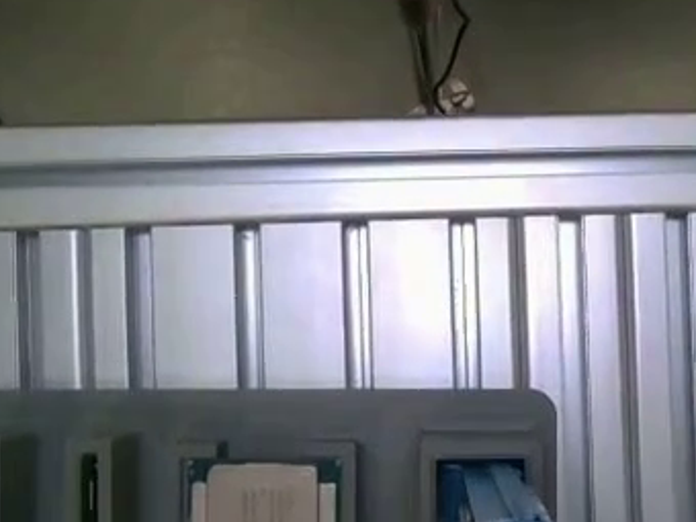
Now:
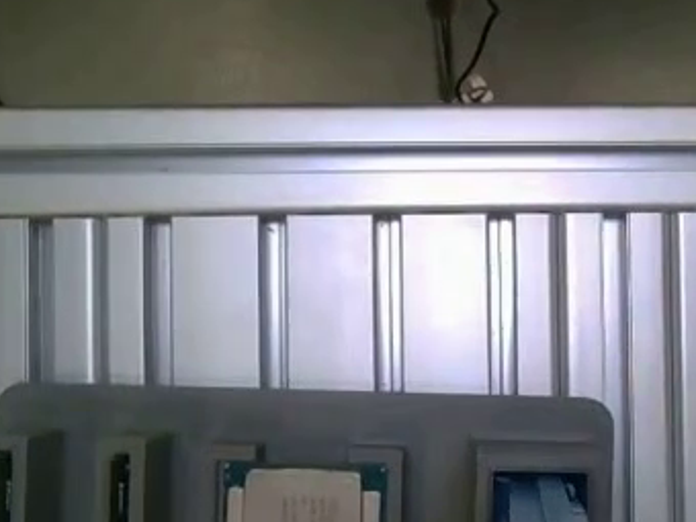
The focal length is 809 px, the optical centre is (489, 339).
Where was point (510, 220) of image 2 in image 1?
[472, 224]
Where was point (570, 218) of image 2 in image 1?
[528, 221]
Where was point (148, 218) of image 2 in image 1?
[129, 228]
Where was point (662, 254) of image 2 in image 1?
[616, 253]
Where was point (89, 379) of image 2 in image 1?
[76, 384]
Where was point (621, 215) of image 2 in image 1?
[576, 218]
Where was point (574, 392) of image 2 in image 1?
[534, 384]
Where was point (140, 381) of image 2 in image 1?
[123, 385]
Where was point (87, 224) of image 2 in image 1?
[71, 235]
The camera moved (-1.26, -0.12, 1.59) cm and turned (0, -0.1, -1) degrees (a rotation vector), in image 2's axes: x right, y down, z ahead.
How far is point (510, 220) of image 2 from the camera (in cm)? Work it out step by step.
In image 1: (472, 224)
Lens distortion: small
With the camera's turn undone = (472, 224) rotated by (0, 0.1, 1) degrees = (475, 224)
Disparity in x = 475 − 510 = -35 px
Pixels from centre = 475 − 489 = -14 px
Depth = (focal length × move right − pixels from centre × move ahead) ÷ disparity = (809 × (-1.26) − (-14) × 1.59) ÷ (-35) = (-1019.34 − (-22.26)) ÷ (-35) = -997.08 ÷ (-35) = 28.5 cm
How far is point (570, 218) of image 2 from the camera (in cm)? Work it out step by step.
In image 1: (528, 221)
Lens distortion: small
With the camera's turn undone = (528, 221) rotated by (0, 0.1, 1) degrees = (531, 222)
Disparity in x = 531 − 570 = -39 px
Pixels from centre = 531 − 489 = 42 px
Depth = (focal length × move right − pixels from centre × move ahead) ÷ disparity = (809 × (-1.26) − 42 × 1.59) ÷ (-39) = (-1019.34 − 66.78) ÷ (-39) = -1086.12 ÷ (-39) = 27.8 cm
